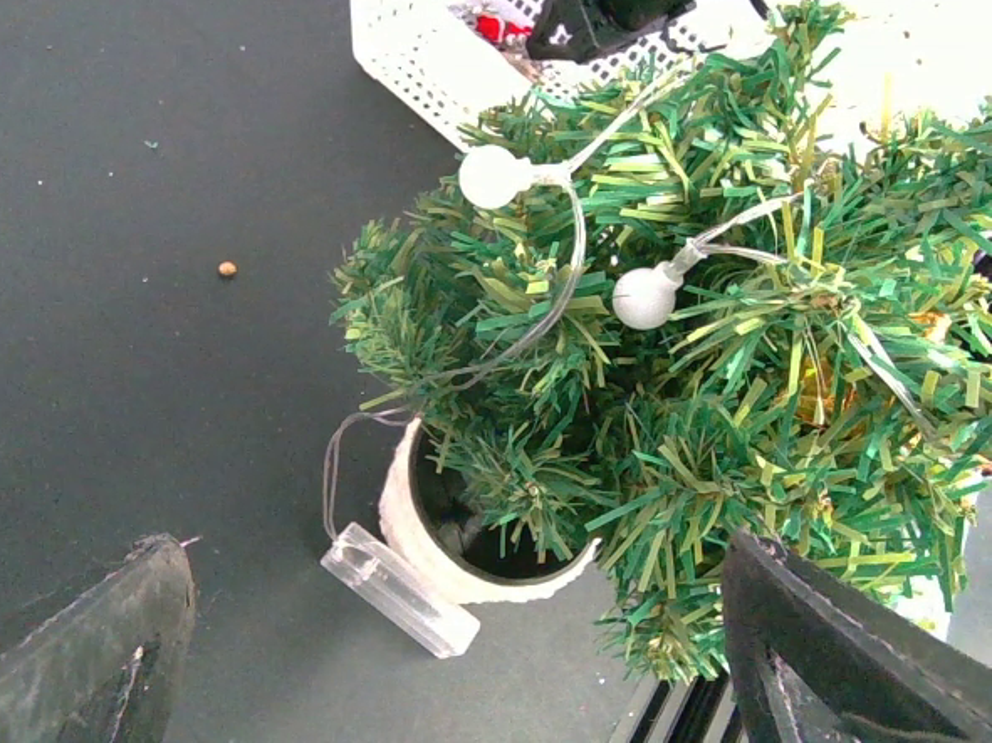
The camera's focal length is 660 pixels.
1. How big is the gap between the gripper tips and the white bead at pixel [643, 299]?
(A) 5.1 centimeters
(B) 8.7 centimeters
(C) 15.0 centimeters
B
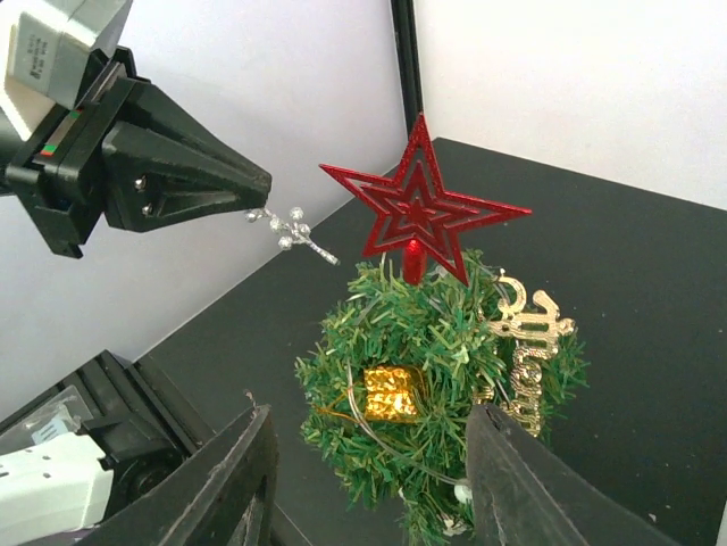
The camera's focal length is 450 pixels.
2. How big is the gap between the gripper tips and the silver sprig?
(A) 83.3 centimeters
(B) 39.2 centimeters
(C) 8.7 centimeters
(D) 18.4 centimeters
D
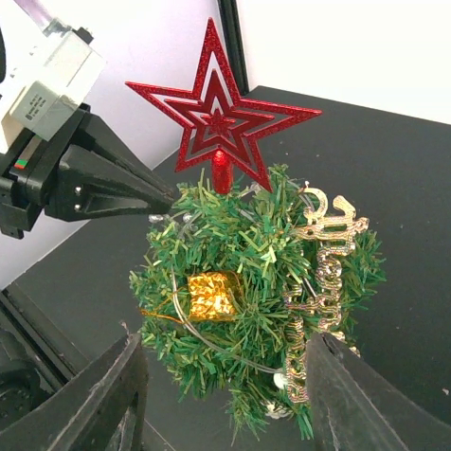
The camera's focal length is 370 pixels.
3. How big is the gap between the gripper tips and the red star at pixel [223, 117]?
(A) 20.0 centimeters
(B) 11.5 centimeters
B
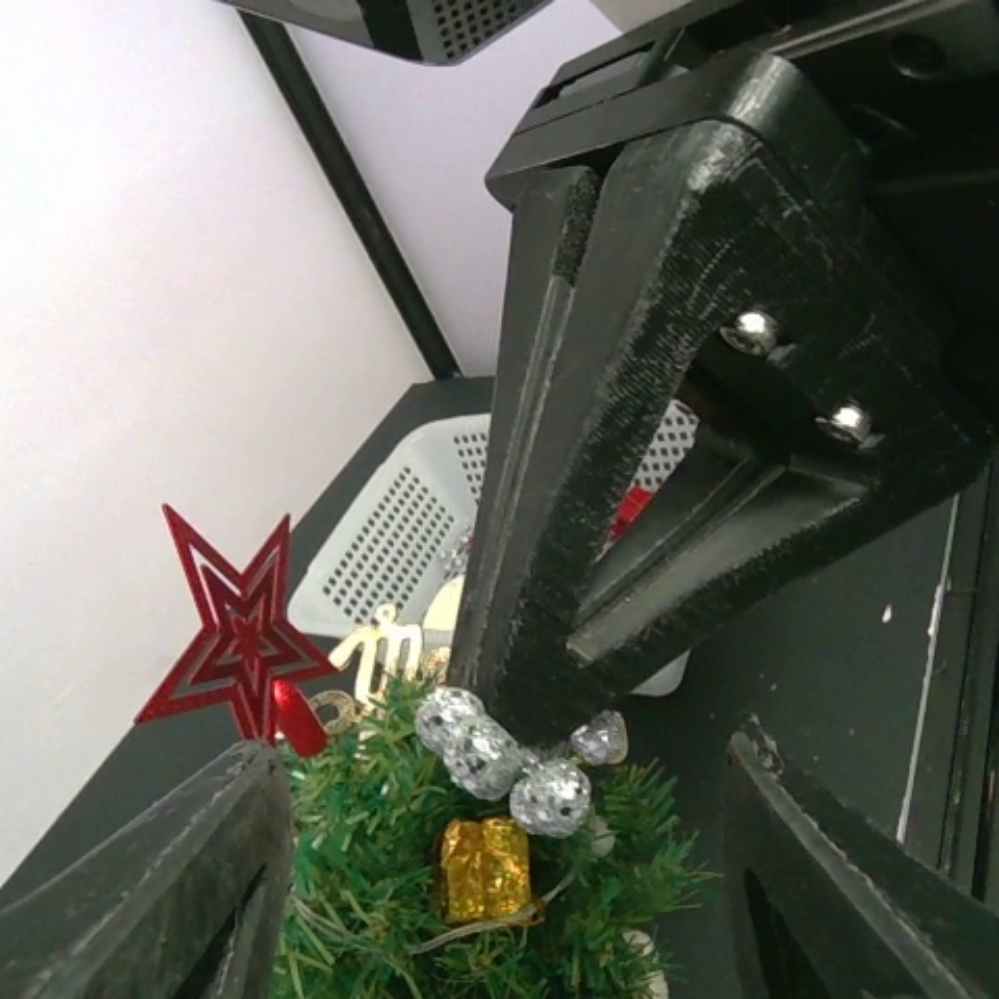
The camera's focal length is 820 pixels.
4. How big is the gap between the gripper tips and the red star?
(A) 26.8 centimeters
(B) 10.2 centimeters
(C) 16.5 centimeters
C
